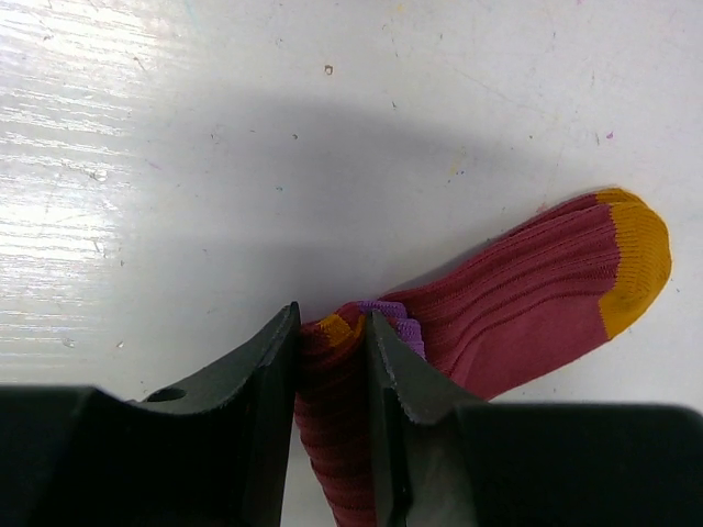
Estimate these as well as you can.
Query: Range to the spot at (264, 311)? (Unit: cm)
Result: Approx. 15.4 centimeters
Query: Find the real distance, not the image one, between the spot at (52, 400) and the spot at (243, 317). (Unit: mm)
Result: Approx. 120 millimeters
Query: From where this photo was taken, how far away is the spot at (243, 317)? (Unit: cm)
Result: Approx. 15.2 centimeters
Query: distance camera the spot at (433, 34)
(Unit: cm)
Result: Approx. 14.0 centimeters
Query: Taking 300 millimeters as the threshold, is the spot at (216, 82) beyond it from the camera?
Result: No
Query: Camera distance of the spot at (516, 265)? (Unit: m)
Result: Approx. 0.167 meters
